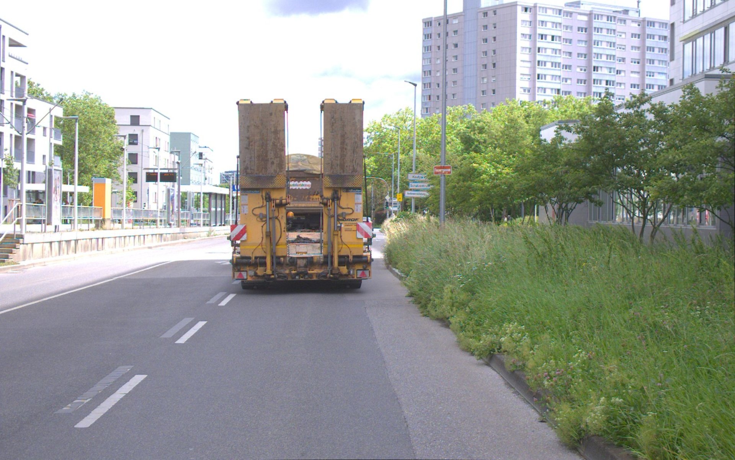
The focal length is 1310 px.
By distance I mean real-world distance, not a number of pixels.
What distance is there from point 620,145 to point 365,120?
6.49 metres

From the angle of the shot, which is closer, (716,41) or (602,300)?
(602,300)

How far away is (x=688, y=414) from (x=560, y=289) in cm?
900

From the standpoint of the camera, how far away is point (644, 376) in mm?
8171

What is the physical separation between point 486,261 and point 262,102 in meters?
7.83

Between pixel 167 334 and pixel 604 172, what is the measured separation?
13.9 metres

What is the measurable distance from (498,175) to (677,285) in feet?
98.6

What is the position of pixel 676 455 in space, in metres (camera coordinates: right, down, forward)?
(1.48, 1.09, 6.24)

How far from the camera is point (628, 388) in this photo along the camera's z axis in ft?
25.3

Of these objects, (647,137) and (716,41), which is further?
(716,41)

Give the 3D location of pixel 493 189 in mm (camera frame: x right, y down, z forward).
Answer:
(4516, -1268, 46106)

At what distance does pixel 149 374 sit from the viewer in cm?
1239

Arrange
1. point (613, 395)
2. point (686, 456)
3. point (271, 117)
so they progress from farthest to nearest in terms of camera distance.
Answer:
point (271, 117)
point (613, 395)
point (686, 456)

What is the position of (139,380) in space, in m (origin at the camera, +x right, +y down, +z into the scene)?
(-2.04, 1.40, 11.90)

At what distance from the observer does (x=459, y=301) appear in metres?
16.5

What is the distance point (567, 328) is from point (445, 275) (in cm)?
681

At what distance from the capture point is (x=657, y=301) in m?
13.4

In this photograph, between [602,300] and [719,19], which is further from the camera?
[719,19]

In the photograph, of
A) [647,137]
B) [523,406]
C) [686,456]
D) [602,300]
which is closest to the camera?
[686,456]

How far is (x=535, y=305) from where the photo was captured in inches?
523

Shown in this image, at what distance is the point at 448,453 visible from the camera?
8.34 m

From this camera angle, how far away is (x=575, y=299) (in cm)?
1322

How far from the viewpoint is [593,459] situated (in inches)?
313
